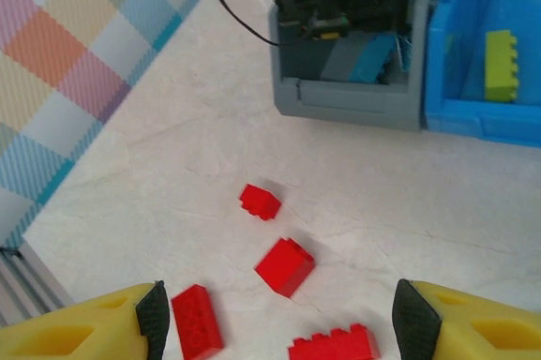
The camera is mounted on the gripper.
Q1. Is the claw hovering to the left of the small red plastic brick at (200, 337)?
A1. No

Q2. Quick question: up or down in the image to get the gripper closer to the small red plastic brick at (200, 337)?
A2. Down

